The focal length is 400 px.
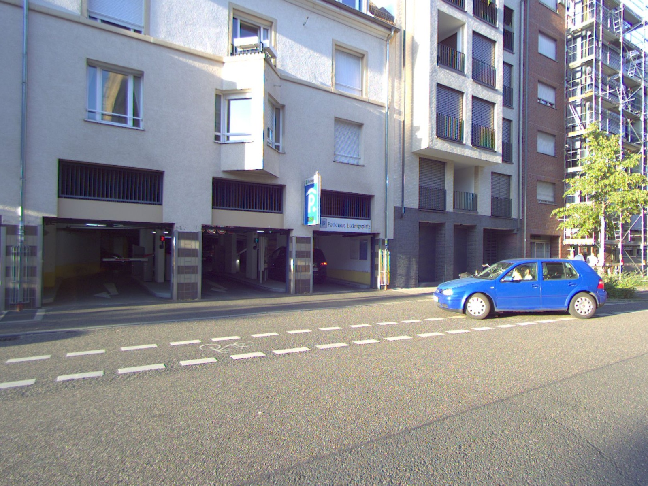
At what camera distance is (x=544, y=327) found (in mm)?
7773

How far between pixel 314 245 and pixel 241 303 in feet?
21.8

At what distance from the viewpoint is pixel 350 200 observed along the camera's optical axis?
633 inches

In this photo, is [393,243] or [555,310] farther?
[393,243]

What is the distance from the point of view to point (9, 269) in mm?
10317

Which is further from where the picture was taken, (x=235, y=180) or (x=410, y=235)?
(x=410, y=235)

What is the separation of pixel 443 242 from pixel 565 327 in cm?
1090

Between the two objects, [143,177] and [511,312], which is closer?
[511,312]

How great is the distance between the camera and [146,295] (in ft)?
40.4

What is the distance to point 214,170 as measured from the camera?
13.0 meters

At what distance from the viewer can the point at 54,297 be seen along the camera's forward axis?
463 inches

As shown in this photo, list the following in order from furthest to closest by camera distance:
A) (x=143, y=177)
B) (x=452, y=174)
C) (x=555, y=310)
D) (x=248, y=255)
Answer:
1. (x=452, y=174)
2. (x=248, y=255)
3. (x=143, y=177)
4. (x=555, y=310)

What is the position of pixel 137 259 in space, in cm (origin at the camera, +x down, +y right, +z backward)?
(77, -904, -1982)

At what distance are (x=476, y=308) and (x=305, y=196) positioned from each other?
23.5 ft

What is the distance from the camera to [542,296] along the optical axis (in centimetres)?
934

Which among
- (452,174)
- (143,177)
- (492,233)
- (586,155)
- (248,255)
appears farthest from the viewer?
(492,233)

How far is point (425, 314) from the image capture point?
31.5 feet

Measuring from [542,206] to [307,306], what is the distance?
1792 cm

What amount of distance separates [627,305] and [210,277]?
52.7 feet

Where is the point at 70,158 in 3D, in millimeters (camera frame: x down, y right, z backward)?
(-2201, -6847, -11169)

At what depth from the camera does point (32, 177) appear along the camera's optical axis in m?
10.6

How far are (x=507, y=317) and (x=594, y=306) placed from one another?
2391mm

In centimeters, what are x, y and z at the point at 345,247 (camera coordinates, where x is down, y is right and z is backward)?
(19, 105, -1890)
